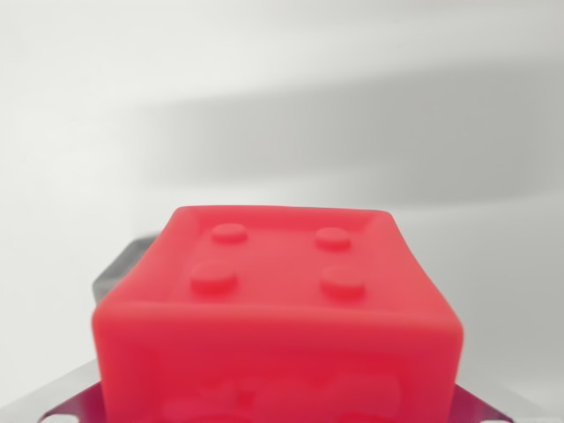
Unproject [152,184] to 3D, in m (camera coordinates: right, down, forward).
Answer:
(-0.073, -0.015, 0.241)

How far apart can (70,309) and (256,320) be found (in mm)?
233

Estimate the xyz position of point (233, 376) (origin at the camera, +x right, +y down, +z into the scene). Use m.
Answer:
(-0.009, 0.026, 0.070)

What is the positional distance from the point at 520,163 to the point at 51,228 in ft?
0.838

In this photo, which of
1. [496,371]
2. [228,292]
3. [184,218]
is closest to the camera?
[228,292]

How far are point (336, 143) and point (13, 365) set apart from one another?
0.769 ft

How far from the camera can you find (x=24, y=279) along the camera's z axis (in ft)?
0.842

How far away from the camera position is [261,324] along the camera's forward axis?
6.7 centimetres

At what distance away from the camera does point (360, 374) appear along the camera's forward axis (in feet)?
0.229

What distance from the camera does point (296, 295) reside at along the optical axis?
72 millimetres

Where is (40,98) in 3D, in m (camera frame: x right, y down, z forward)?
(-0.126, -0.058, 0.229)

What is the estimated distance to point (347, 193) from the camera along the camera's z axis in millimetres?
241

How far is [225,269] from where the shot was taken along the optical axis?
0.075 meters

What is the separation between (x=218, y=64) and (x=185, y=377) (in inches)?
7.25

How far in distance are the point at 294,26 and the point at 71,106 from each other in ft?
0.394

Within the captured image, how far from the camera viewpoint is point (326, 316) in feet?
0.223

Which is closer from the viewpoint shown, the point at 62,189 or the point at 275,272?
the point at 275,272

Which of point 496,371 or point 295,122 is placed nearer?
point 295,122

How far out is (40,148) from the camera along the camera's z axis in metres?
0.236

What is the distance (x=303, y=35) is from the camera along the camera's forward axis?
0.220 meters

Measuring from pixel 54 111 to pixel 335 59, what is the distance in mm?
146

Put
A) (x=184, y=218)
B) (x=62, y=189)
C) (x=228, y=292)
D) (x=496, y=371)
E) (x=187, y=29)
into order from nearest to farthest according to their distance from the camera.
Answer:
(x=228, y=292) < (x=184, y=218) < (x=187, y=29) < (x=62, y=189) < (x=496, y=371)
